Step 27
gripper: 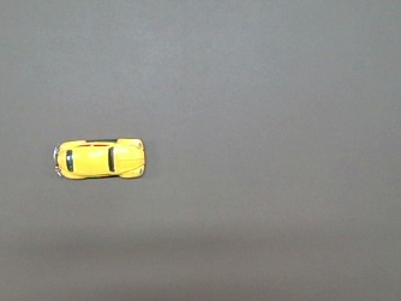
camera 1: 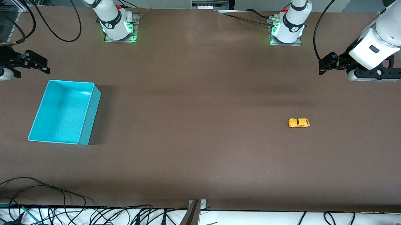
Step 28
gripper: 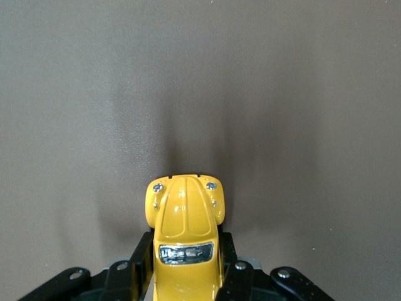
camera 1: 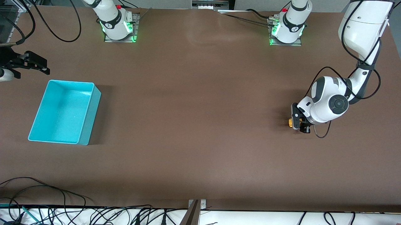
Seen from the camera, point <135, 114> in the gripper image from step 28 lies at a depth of 15.2 centimeters.
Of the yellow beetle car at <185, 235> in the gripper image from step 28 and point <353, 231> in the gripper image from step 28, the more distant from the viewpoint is point <353, 231> in the gripper image from step 28.
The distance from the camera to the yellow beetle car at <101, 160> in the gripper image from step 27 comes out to 54.7 centimeters.
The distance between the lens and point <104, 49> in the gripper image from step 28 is 14.6 centimeters.
